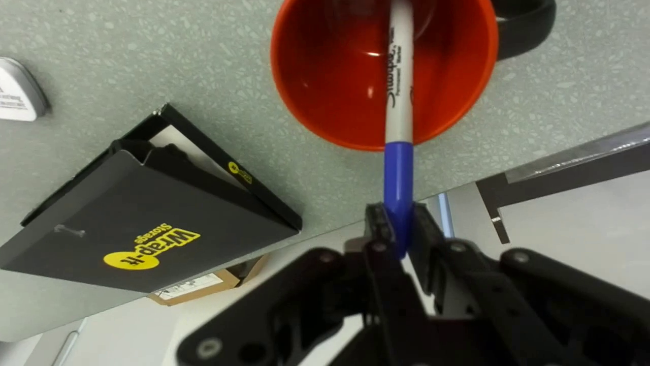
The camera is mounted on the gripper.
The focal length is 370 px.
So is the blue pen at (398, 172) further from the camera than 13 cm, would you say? Yes
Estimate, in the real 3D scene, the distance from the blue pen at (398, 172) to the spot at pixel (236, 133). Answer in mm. 173 mm
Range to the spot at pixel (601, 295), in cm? 10.1 cm
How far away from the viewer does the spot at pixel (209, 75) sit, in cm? 26.1 cm
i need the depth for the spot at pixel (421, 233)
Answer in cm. 14.5 cm
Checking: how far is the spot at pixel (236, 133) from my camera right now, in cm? 29.8 cm
